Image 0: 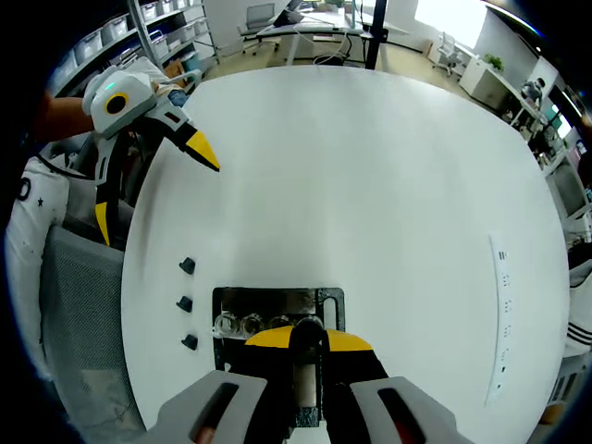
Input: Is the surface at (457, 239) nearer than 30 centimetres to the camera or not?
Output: yes
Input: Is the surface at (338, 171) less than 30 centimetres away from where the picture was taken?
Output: yes
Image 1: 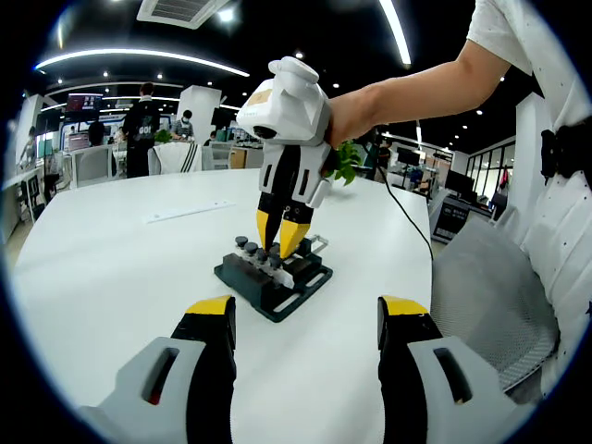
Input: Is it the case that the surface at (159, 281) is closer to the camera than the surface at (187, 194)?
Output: yes
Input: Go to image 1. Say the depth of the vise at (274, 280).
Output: Roughly 23.4 centimetres from the viewpoint.
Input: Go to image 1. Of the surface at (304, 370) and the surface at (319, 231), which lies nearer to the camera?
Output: The surface at (304, 370) sits closer.
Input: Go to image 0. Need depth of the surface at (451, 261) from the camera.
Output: Close to 19.9 centimetres.
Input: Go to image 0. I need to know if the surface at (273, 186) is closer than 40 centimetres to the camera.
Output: yes
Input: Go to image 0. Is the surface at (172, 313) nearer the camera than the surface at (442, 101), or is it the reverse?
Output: The surface at (172, 313) is closest.
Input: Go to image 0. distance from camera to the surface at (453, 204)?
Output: Estimated at 22.5 centimetres.
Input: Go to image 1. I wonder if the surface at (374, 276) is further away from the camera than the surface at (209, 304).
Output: yes
